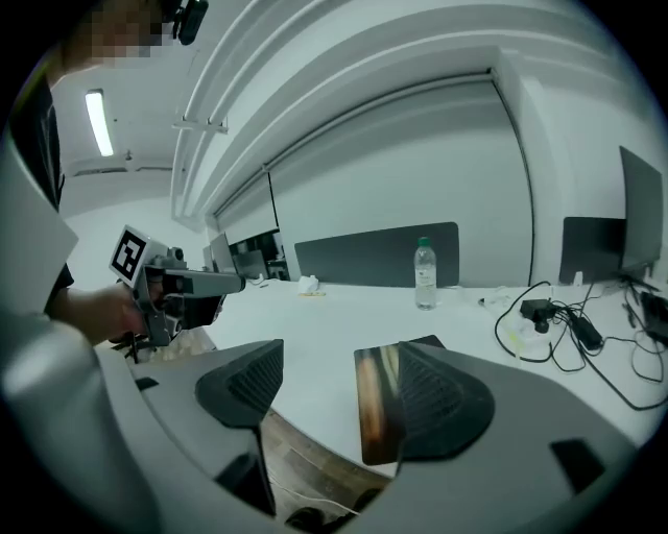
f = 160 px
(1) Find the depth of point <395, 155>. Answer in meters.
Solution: 0.723
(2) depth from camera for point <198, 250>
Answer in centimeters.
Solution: 259.1
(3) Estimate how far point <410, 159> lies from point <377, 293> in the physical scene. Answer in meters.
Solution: 0.712
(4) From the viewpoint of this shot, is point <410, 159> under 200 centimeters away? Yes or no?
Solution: Yes
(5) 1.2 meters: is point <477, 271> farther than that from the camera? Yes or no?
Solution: No
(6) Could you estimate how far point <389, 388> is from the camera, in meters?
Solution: 0.233
